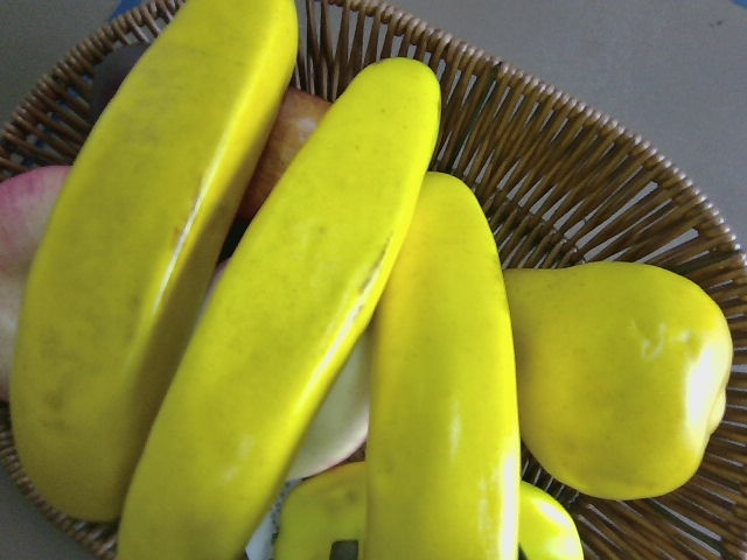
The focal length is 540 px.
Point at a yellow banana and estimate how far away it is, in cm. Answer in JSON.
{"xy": [294, 298], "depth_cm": 11.9}
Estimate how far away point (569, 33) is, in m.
0.243
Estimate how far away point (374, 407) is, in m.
0.130
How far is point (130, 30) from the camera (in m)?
0.215
